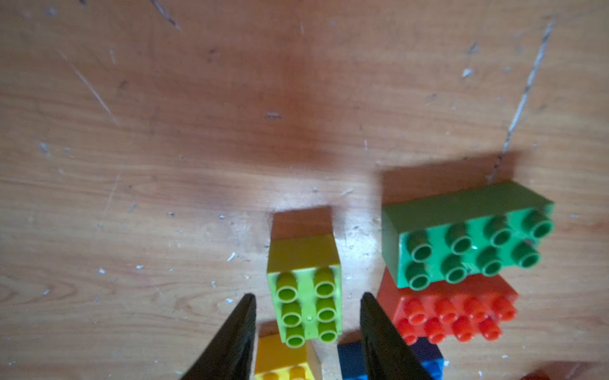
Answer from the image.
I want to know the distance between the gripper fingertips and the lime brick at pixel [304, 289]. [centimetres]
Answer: 0.8 cm
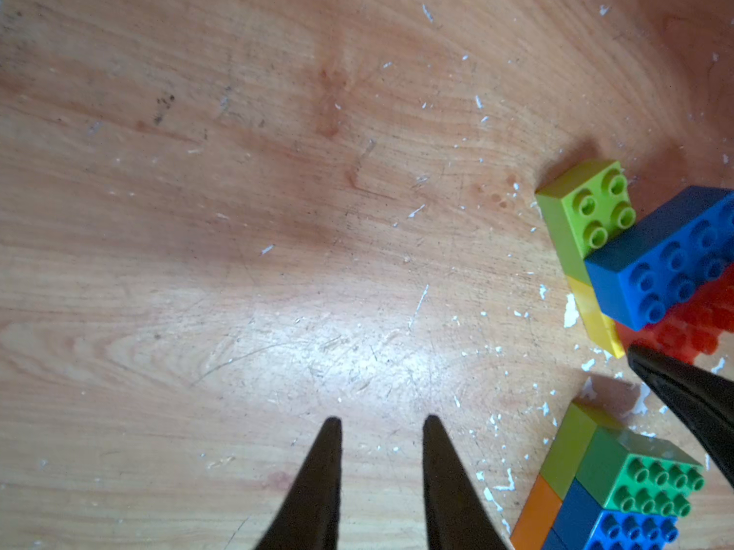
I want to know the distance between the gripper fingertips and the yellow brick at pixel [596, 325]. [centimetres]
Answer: 14.4 cm
